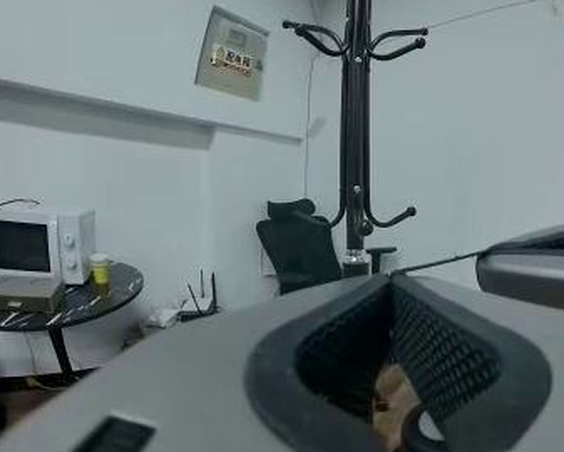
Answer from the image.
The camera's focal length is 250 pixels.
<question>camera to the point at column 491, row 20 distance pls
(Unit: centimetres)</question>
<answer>I'd estimate 71.1cm.</answer>
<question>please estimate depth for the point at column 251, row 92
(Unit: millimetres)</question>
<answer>That's 1595mm.</answer>
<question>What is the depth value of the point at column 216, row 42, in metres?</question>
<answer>Around 1.403m.</answer>
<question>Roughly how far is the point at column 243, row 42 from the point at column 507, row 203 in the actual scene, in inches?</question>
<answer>My estimate is 75.0in.</answer>
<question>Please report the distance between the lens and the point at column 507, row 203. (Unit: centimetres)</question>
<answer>Around 88.1cm.</answer>
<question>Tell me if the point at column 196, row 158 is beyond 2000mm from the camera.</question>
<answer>no</answer>
